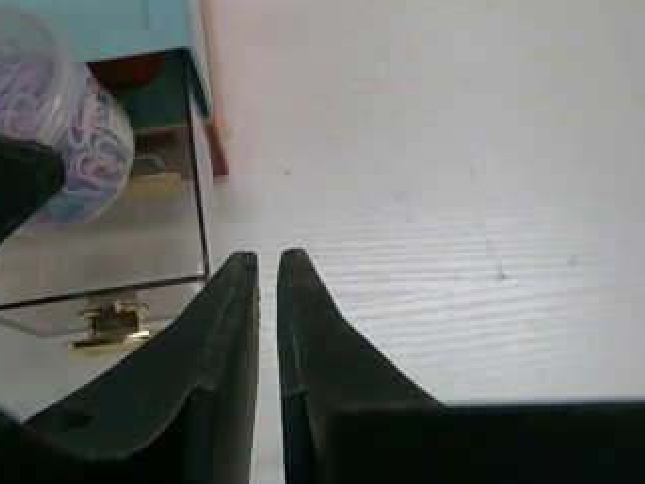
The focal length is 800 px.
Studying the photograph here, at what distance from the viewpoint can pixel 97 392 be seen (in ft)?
0.281

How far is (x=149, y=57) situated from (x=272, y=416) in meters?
0.181

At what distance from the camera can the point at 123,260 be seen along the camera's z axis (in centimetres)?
41.5

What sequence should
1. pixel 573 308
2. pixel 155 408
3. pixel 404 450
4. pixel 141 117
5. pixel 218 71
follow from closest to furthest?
pixel 404 450, pixel 155 408, pixel 141 117, pixel 573 308, pixel 218 71

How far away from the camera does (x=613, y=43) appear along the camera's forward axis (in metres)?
0.449

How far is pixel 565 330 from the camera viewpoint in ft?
1.334

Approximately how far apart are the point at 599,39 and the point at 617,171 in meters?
0.081

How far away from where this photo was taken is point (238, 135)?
17.05 inches

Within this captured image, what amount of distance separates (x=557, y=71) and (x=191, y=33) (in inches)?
9.47

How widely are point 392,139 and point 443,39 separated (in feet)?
0.228

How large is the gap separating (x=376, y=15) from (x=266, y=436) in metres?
0.240

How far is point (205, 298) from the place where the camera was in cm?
12.0

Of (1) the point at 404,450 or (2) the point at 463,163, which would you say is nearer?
(1) the point at 404,450

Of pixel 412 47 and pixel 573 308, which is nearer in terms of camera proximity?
pixel 573 308

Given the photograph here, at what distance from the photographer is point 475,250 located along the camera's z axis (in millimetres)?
417

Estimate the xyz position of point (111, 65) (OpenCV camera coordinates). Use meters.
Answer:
(-0.079, -0.066, 0.291)

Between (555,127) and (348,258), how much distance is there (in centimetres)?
13.6

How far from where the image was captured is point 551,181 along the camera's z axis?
1.401 ft

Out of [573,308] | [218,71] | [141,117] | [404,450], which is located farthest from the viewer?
[218,71]

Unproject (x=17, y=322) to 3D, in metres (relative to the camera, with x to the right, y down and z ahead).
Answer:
(-0.110, 0.029, 0.287)

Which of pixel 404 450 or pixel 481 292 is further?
pixel 481 292

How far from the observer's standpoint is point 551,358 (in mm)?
403

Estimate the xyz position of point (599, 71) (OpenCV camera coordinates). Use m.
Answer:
(0.156, -0.096, 0.444)
